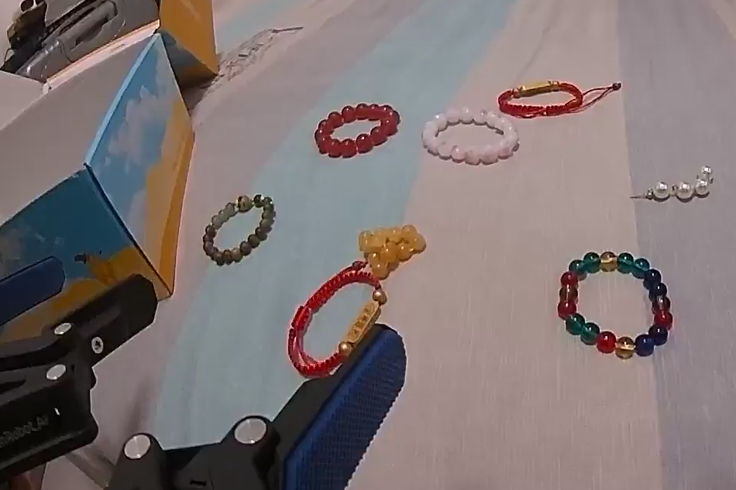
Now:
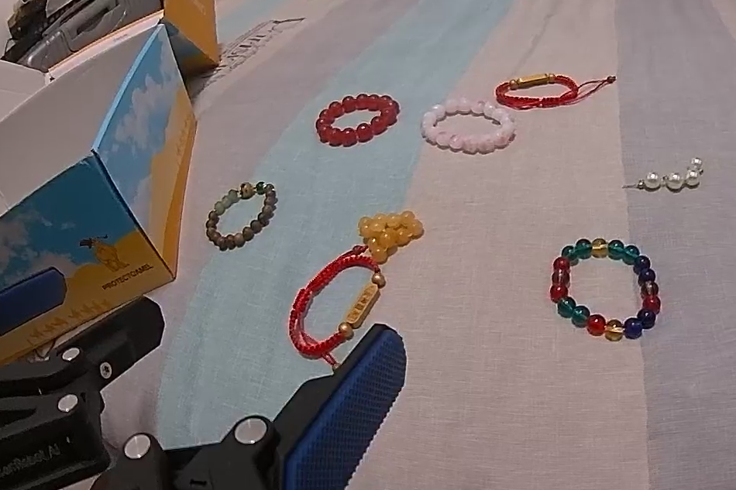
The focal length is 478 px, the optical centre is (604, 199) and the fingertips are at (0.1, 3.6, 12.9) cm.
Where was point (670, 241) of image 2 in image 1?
[680, 255]
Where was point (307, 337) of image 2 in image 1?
[306, 357]
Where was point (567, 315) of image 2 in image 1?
[576, 332]
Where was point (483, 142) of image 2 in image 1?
[486, 153]
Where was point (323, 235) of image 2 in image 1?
[322, 250]
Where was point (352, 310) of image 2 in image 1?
[352, 328]
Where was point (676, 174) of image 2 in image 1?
[686, 183]
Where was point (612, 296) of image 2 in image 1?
[622, 311]
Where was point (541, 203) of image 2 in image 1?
[546, 217]
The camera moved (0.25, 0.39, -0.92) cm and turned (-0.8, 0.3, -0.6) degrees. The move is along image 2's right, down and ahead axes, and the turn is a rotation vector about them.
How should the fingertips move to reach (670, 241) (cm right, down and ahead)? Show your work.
Same point in image 1: (680, 255)
Lens distortion: small
Without the rotation = (680, 255) rotated by (0.8, -0.3, 0.6) degrees = (677, 249)
Disparity in y = 249 - 241 = 8 px, too small to triangulate
Depth ≈ 28.9 cm
Right of the camera = (x - centre x) × depth / focal length = (670 - 604) × 28.9 / 478 = 4.0 cm
Down from the camera = (y - centre y) × depth / focal length = (241 - 199) × 28.9 / 478 = 2.5 cm
Offset = (right, down, depth) - fingertips = (4.0, 2.5, 28.9) - (0.1, 3.6, 12.9) = (3.9, -1.1, 16.0) cm
Would the fingertips close on that exact spot? no
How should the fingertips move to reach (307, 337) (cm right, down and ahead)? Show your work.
Same point in image 1: (306, 357)
Lens distortion: too large to triangulate
Depth ≈ 21.7 cm
Right of the camera ≈ -16.3 cm
Down from the camera ≈ 7.6 cm
Offset = (right, down, depth) - fingertips = (-16.3, 7.6, 21.7) - (0.1, 3.6, 12.9) = (-16.4, 4.0, 8.8) cm
Would the fingertips close on that exact spot? no
